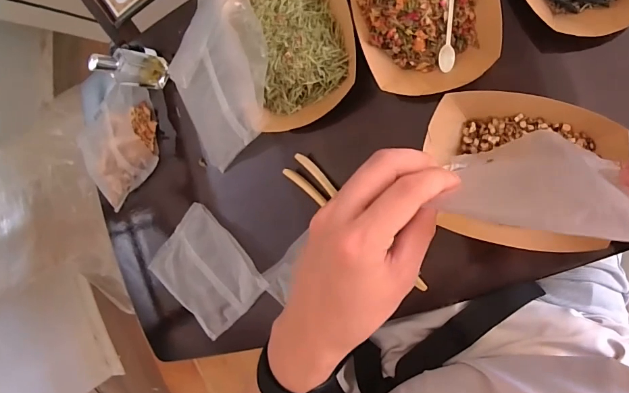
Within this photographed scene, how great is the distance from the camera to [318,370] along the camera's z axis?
0.823 feet

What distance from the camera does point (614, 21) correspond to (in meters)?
0.26

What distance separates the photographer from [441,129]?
1.067 ft

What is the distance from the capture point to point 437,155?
1.101 ft

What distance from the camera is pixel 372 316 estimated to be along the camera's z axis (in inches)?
9.48

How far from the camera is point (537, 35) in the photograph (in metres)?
0.34

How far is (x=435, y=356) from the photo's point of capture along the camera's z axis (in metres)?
0.35

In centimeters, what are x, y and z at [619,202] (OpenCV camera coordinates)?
(16.3, 0.3, 18.1)

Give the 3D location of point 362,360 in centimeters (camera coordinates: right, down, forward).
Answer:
(4.1, 16.6, 39.9)

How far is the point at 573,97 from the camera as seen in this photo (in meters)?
3.87

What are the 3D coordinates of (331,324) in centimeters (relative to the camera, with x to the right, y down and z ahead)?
(0.7, 7.2, 23.3)

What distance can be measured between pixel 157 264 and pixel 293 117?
243mm

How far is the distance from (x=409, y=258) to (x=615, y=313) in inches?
11.99

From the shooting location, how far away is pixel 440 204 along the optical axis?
0.764 feet
